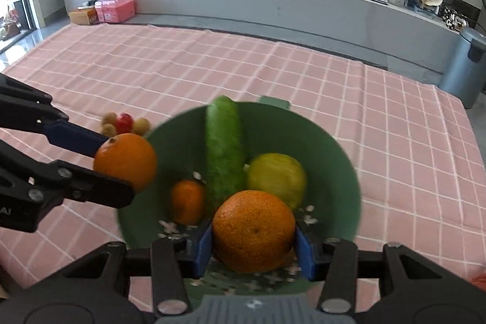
The red cherry tomato located at x=124, y=125 stays put; if you carried the cucumber there, would you move it right or left across the image?
left
Tell me whether the brown fruit located at x=254, y=224 has to head closer to the camera or farther from the camera to reach the cucumber.
farther
Is the brown fruit located at x=254, y=224 too wide to fit in a gripper that opens to 0.02m?
yes
Which horizontal direction does the bin located at x=475, y=56 take toward the red cherry tomato located at x=124, y=125 in this image, right or left?
left
